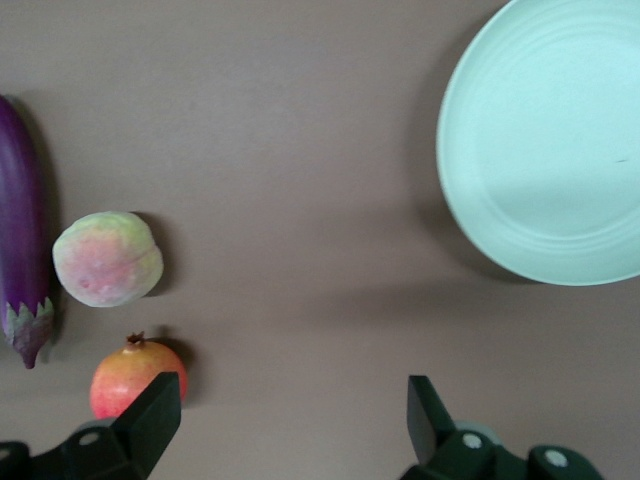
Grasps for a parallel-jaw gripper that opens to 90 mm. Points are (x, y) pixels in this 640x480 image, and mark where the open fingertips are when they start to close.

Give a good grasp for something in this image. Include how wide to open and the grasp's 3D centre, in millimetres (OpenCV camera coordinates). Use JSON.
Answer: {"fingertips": [[77, 210], [121, 311]], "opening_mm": 89, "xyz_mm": [-183, 17, 315]}

